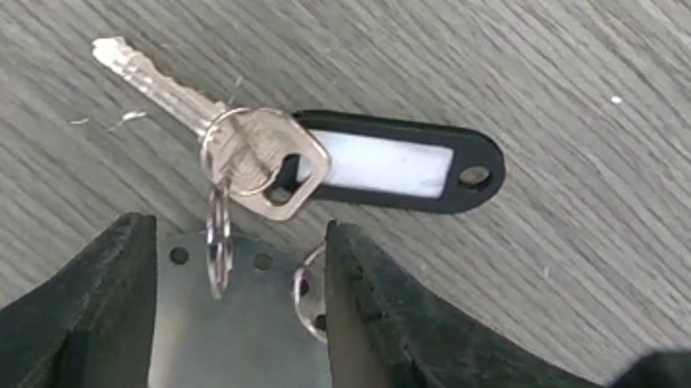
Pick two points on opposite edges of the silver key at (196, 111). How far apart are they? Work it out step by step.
Actual span ~ 5.4 cm
Endpoints: (97, 41), (311, 193)
Span in the image = sqrt((311 - 97)**2 + (193 - 41)**2) = 262 px
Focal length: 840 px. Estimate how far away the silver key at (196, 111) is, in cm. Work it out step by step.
Distance = focal length * actual span / span in the image = 840 * 5.4 / 262 = 17.3 cm
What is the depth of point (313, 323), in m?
0.183
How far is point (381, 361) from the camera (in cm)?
8.3
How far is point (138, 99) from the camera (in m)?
0.173
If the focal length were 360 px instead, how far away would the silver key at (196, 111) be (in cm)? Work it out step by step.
Distance = focal length * actual span / span in the image = 360 * 5.4 / 262 = 7.4 cm
